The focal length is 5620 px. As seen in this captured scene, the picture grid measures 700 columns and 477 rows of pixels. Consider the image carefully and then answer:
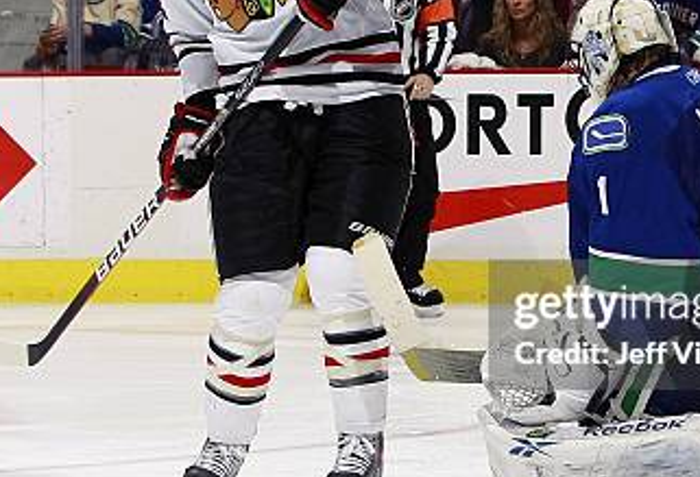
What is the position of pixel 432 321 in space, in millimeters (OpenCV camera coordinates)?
(248, 248, 16816)

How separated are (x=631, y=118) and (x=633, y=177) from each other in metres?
0.12

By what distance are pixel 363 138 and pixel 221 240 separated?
32 cm

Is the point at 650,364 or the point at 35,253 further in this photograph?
the point at 35,253

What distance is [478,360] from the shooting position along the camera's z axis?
976 cm

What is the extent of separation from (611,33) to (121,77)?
9.38m

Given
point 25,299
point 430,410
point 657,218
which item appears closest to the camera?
point 657,218

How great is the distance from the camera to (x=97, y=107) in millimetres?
18124

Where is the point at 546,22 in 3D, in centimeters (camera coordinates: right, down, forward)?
(64, -71, 1837)

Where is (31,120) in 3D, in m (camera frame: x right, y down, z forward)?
(-1.02, -0.38, 18.02)

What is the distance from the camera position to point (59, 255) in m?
18.1

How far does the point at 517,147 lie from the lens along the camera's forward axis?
18.1 meters

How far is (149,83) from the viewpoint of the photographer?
1820cm

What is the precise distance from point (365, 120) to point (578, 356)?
998 mm

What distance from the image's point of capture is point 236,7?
9.82 m

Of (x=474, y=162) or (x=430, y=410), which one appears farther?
(x=474, y=162)

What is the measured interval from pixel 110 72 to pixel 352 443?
8707 millimetres

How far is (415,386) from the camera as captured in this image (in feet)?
44.4

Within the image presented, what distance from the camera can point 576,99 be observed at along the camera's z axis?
18.0 m

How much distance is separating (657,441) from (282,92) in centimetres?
147

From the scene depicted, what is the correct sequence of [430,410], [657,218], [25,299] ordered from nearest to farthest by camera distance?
[657,218], [430,410], [25,299]

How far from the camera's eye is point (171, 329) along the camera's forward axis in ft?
54.2

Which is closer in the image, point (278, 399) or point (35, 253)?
point (278, 399)
